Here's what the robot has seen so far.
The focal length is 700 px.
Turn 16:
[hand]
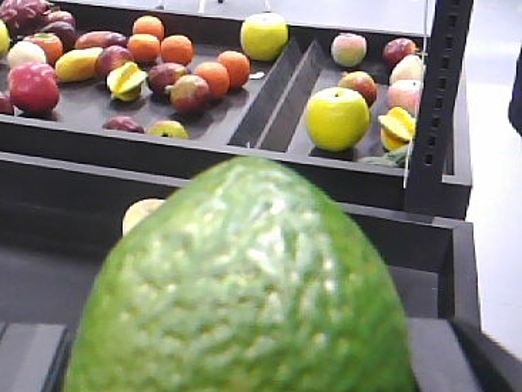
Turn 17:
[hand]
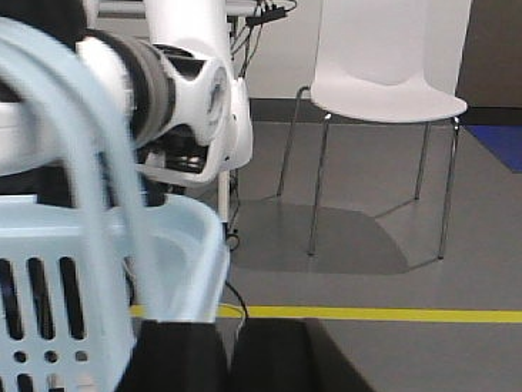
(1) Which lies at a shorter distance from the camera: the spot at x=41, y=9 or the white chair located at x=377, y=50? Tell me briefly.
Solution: The spot at x=41, y=9, by the look of it.
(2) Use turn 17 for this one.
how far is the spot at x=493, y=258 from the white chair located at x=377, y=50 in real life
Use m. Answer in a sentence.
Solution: They're about 0.785 metres apart.
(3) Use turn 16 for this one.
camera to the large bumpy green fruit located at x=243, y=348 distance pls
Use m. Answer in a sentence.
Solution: That's 0.090 metres.
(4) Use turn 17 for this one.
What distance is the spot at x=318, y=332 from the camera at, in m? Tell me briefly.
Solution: Close to 0.116 metres.
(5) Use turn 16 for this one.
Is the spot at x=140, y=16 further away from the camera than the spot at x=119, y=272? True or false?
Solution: True.
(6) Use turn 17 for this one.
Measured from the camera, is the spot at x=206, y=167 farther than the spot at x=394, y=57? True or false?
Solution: False.
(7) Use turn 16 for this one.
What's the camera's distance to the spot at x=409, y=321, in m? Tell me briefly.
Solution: Looks like 0.108 metres.
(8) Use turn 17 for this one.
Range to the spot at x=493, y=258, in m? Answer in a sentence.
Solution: The spot at x=493, y=258 sits about 2.225 metres away.
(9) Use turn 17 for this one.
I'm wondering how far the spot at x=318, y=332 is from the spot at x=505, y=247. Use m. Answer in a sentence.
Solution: It comes to 2.332 metres.
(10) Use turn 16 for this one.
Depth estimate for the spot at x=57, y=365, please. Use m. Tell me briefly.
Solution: 0.098 metres.
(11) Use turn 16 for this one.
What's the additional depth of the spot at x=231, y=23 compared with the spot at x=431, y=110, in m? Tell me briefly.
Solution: 0.818 metres behind.
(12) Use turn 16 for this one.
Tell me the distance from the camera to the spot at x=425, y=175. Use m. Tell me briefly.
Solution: Maybe 0.920 metres.
